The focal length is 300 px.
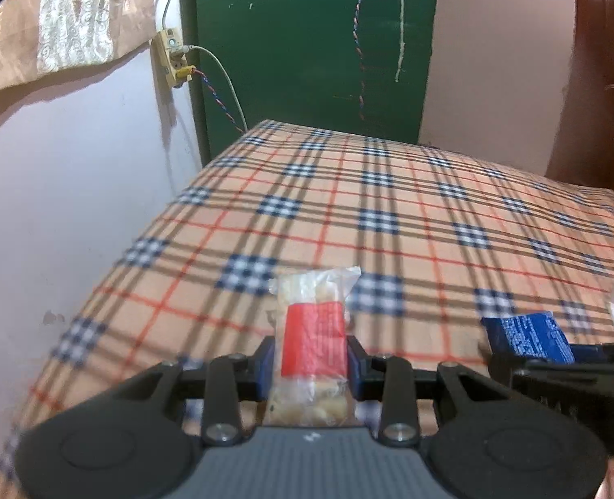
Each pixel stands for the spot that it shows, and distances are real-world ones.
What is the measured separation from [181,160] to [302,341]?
79.3 centimetres

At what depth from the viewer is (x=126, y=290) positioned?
19.8 centimetres

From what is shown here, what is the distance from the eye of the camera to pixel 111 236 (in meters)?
0.557

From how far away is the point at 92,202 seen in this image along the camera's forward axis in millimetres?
487

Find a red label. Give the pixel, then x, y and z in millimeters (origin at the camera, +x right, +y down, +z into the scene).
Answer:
[313,341], at (3, 41, 130)

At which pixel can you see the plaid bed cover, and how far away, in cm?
(353,215), 29.3 cm

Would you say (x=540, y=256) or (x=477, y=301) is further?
(x=540, y=256)

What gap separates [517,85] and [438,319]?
153.3cm

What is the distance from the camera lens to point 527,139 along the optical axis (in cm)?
120.2

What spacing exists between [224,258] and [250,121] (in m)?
0.620

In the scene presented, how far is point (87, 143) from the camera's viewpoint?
44.3 centimetres

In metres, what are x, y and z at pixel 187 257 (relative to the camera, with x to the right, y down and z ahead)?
(-0.097, 0.005, 0.233)

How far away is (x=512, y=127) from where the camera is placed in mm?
1194

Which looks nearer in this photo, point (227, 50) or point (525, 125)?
point (227, 50)

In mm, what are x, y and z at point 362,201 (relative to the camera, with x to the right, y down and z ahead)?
(59, -52, 317)

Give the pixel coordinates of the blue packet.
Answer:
(528, 336)

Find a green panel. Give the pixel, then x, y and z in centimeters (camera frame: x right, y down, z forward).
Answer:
(308, 56), at (0.2, -44.3, 59.3)

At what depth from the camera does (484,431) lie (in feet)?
0.164

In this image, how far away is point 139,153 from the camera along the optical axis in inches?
23.74

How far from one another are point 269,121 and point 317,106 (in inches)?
5.99

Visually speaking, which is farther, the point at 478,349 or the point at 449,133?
the point at 449,133
